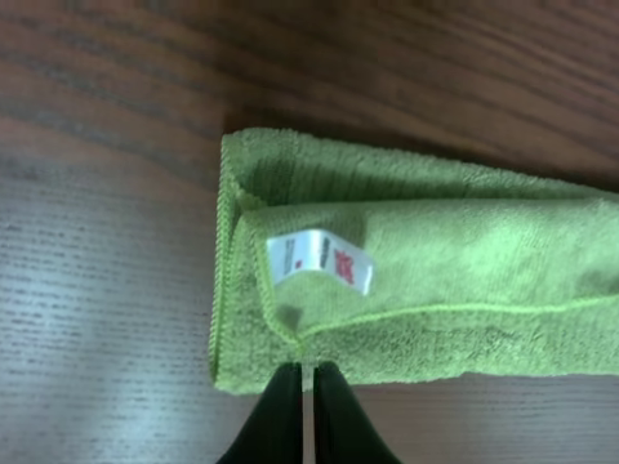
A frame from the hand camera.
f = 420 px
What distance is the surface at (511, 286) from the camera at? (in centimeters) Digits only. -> 20.2
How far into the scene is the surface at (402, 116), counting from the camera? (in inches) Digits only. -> 6.9
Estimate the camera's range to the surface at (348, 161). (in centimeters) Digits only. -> 16.6
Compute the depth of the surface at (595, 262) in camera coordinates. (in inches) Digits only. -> 8.2
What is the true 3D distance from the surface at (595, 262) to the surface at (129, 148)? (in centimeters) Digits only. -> 21.8
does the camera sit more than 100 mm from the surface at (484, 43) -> Yes
